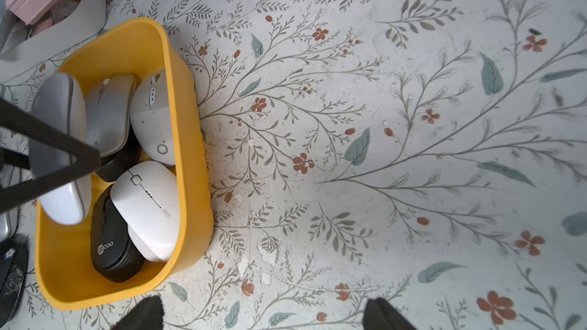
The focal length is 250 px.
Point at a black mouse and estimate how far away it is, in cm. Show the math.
Location: (111, 242)
Endpoints: (95, 205), (126, 280)
Apparent size = sqrt((126 - 95)^2 + (280 - 205)^2) = 81 px
Actual size: about 8.4 cm
Depth = focal length * actual size / apparent size = 250 * 8.4 / 81 = 25.9 cm
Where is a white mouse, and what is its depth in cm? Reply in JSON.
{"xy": [147, 208], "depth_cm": 22.2}
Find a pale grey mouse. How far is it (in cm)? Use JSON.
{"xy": [63, 204], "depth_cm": 19.0}
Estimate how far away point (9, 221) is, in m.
0.34
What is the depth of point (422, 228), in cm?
19.8
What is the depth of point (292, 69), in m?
0.26
